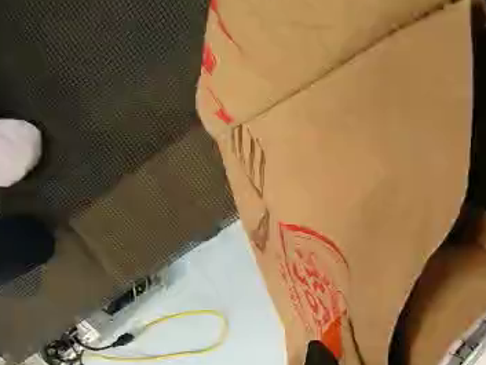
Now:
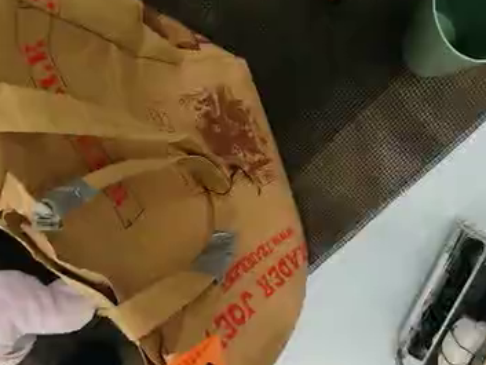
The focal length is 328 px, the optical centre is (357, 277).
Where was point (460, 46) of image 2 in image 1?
out of view
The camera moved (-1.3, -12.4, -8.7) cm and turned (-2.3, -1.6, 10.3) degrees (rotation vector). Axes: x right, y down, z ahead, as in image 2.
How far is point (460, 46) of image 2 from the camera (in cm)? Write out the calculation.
Match in image 1: out of view, so can't triangulate
Estimated depth ≈ 37.5 cm
